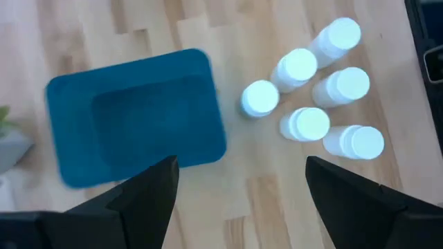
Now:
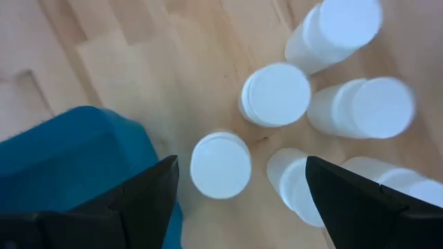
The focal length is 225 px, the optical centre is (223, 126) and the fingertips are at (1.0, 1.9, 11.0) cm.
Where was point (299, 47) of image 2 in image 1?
[315, 47]
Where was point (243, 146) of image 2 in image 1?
[276, 88]
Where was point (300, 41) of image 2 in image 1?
[316, 44]
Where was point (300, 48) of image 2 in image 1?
[316, 48]
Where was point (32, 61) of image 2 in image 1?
[148, 24]
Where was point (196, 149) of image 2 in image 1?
[247, 88]
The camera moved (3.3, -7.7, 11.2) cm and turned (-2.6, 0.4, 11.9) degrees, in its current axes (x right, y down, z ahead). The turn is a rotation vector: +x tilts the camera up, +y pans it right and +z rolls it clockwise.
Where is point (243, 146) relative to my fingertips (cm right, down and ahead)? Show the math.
Same point in image 1: (276, 88)
Lens distortion: small
Corrected for the turn = (276, 88) rotated by (2.6, -0.4, -11.9) degrees = (265, 67)
Parallax in y = 67 - 146 = -79 px
Pixels from centre = 67 - 126 = -59 px
Depth = (focal length · move down - pixels from centre · move ahead) / parallax = (225 · (-7.7) - (-59) · 11.2) / (-79) = (-1732.5 - (-660.8)) / (-79) = -1071.7 / (-79) = 13.6 cm
Right of the camera = (x - centre x) · depth / focal length = (243 - 223) · 13.6 / 225 = 1.2 cm
Down from the camera = (y - centre y) · depth / focal length = (146 - 126) · 13.6 / 225 = 1.2 cm
Offset = (right, down, depth) - fingertips = (1.2, 1.2, 13.6) - (1.0, 1.9, 11.0) = (0.2, -0.7, 2.6) cm
If I closed now, would that point be between the fingertips? no
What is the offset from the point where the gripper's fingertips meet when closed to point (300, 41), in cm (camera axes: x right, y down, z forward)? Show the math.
Same point in image 1: (316, 44)
Lens distortion: small, but there's too little parallax to triangulate reliably
Depth ≈ 16.3 cm
Right of the camera = (x - centre x) · depth / focal length = (300 - 223) · 16.3 / 225 = 5.6 cm
Down from the camera = (y - centre y) · depth / focal length = (41 - 126) · 16.3 / 225 = -6.2 cm
Offset = (right, down, depth) - fingertips = (5.6, -6.2, 16.3) - (1.0, 1.9, 11.0) = (4.6, -8.1, 5.3) cm
If I closed now, would that point be between the fingertips? no
